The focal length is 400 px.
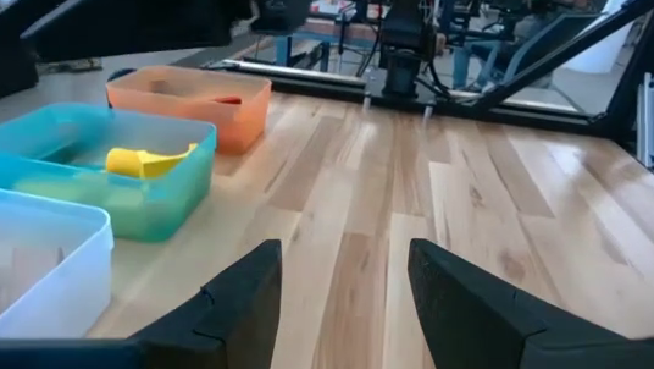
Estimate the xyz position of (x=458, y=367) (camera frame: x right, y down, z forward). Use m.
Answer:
(0.026, 0.037, 0.080)

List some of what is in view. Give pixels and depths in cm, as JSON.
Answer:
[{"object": "yellow block", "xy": [143, 160], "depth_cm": 35.6}, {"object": "green bin", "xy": [155, 199], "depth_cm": 30.3}]

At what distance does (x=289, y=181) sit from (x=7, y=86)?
11.260ft

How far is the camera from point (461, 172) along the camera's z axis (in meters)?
0.503

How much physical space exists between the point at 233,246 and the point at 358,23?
56.85 inches

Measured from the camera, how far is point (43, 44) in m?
0.150

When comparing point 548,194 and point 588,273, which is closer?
point 588,273

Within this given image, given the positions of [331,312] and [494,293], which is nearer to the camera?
[494,293]

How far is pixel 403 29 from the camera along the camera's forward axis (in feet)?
2.013

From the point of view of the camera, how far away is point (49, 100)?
2815 millimetres

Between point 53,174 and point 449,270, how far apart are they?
0.323m

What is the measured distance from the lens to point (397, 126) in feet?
2.058

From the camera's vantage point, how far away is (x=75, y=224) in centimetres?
25.5

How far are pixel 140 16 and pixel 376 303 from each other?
9.22 inches

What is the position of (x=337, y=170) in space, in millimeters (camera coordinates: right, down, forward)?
(12, -17, 476)

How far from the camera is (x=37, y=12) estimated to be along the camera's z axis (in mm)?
161

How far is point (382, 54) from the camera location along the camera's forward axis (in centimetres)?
68.4
